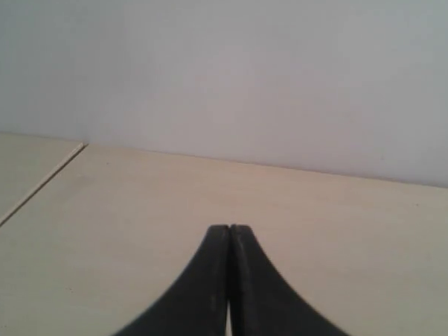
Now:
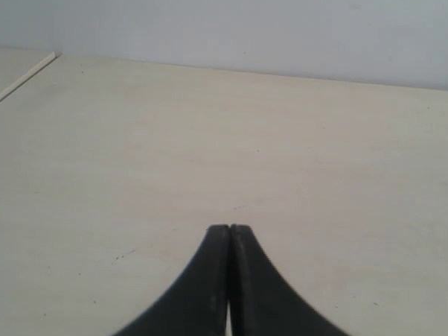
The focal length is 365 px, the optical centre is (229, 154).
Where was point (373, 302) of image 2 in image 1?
out of view
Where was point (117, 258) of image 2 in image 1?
out of view
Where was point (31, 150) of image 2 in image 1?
[66, 246]
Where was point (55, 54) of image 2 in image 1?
[83, 144]
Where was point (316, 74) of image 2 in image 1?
[316, 167]
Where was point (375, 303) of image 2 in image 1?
out of view
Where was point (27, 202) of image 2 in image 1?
[64, 300]
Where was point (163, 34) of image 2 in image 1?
[181, 131]
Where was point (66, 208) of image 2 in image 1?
[98, 306]
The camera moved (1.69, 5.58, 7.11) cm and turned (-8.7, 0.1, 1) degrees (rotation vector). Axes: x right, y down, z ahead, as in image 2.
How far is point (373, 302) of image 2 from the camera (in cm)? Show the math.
Match in image 1: out of view, so can't triangulate
Estimated depth: about 30.2 cm
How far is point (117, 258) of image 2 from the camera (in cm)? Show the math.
Match in image 1: out of view, so can't triangulate
Estimated depth: about 32.6 cm
